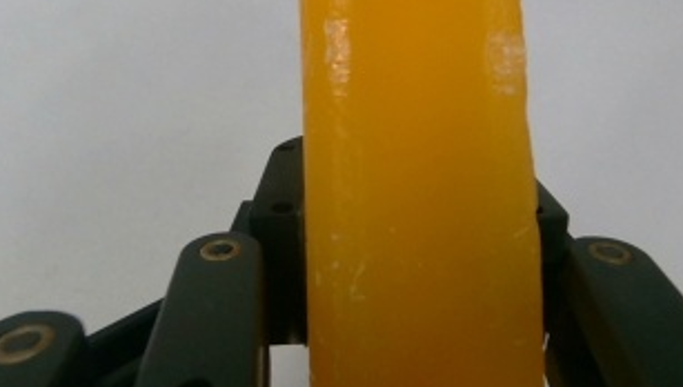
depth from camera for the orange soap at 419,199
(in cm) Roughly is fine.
7
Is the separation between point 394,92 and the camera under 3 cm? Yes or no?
no
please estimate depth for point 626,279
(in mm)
70
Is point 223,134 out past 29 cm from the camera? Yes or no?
no
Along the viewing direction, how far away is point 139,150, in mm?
191
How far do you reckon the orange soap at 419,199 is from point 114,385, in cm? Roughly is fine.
5
